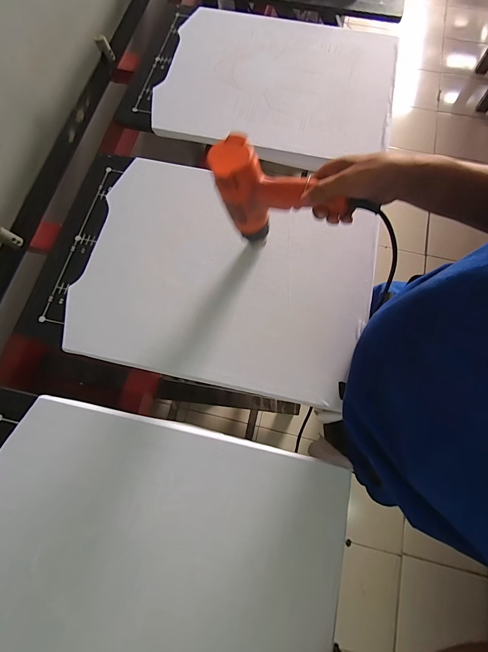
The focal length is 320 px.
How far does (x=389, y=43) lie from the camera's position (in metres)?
0.663

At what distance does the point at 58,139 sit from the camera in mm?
827

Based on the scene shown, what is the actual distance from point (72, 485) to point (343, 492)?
16.07 inches

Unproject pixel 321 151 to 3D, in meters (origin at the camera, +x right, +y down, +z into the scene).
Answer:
(0.169, -0.377, 0.623)

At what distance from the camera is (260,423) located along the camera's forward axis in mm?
1448

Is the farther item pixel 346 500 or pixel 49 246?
pixel 49 246

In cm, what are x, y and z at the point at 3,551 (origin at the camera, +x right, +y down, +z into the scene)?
(-33.6, 30.9, 53.9)

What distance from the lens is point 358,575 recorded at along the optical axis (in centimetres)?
136.5

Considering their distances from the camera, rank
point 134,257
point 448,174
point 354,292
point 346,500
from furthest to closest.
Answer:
point 134,257, point 354,292, point 346,500, point 448,174

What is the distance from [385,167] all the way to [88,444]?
1.886 feet

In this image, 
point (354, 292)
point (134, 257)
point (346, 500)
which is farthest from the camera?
point (134, 257)

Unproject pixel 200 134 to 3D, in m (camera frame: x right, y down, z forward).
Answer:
(-0.093, -0.424, 0.655)

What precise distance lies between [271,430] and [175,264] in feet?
3.283

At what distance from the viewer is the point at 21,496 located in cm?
54.9

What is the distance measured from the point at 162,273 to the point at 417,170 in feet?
1.453

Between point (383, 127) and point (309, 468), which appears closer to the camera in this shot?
point (309, 468)

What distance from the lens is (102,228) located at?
635mm

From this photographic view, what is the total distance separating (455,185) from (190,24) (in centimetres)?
80.0

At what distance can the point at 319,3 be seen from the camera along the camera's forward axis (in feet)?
2.365

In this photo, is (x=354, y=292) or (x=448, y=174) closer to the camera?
(x=448, y=174)

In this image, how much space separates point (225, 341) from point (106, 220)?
0.345 meters

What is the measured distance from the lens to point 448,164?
32.1 cm

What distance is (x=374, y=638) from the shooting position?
133.2 centimetres
